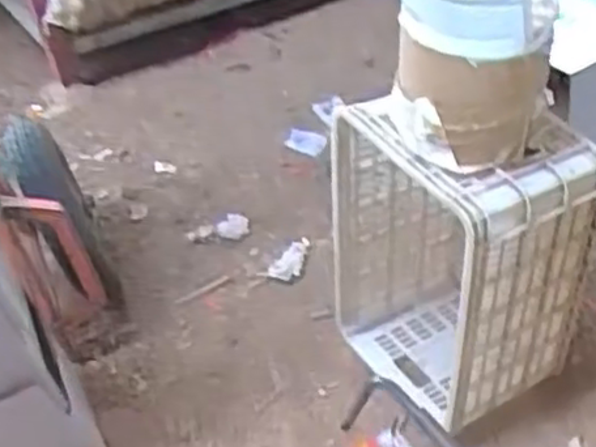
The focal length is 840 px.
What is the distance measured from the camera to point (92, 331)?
1.715 meters

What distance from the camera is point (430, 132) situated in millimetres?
1201

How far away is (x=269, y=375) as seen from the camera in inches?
63.42

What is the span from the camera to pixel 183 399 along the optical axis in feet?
5.206

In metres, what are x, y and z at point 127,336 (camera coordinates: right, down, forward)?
(-0.308, 0.219, 1.666)

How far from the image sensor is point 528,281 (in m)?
1.291

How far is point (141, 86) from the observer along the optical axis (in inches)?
85.48

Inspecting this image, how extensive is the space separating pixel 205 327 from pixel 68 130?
2.045 ft

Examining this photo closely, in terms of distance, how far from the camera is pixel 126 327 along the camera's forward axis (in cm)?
168.0

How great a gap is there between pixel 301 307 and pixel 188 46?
871mm

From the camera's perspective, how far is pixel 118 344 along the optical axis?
65.93 inches

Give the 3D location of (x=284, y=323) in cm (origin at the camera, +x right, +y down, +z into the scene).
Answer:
(-2.2, 20.0, 168.8)

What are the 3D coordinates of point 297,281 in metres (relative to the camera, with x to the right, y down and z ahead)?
(0.005, 0.122, 1.753)

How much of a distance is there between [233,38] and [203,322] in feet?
2.916

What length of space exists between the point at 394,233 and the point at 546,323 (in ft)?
1.103

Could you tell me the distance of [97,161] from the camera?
2.053 meters
